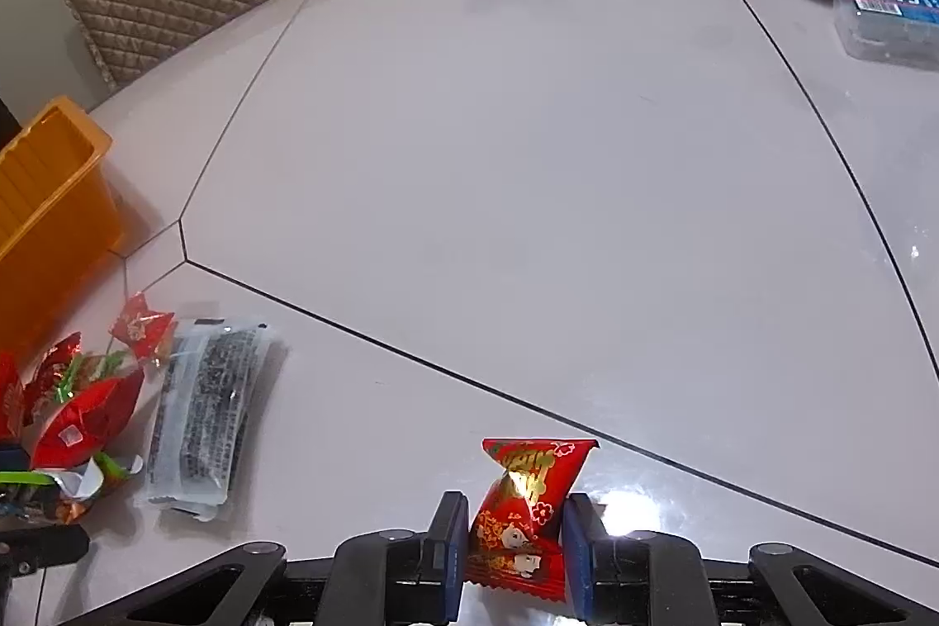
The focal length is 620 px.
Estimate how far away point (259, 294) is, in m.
0.286
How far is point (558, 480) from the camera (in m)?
0.143
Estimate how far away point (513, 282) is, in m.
0.254
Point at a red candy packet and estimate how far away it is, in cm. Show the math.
Pixel: (518, 520)
Edges: (509, 588), (540, 440)
Apparent size = sqrt((540 - 509)**2 + (588 - 440)**2) = 151 px
Real size ~ 3.6 cm
Distance = focal length * real size / apparent size = 620 * 3.6 / 151 = 14.8 cm
